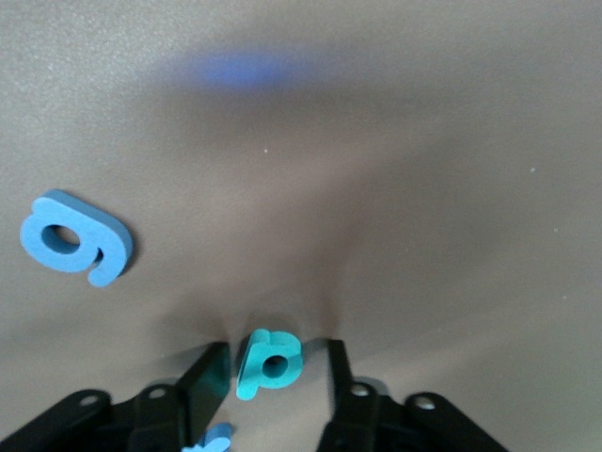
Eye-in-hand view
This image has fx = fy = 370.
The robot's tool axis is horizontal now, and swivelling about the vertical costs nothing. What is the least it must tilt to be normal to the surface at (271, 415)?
90 degrees
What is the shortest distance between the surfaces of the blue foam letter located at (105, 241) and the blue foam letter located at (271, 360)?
5.5 centimeters
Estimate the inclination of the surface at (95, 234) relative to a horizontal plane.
2 degrees
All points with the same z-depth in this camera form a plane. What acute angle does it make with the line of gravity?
67 degrees
